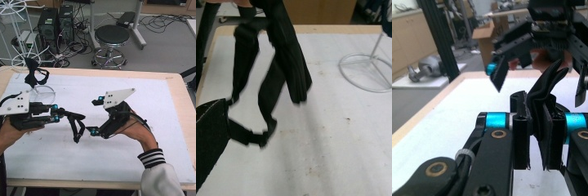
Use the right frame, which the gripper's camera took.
The real-world distance between point (427,136) and the strap seen at (545,92) is approximately 41 cm.
The distance between the lens and the strap seen at (545,92) is 10 cm.
Measured from the camera, point (453,16) is 362 cm away.
Comparing how far point (425,25) and point (435,88) are from the camera, the nearer is point (435,88).
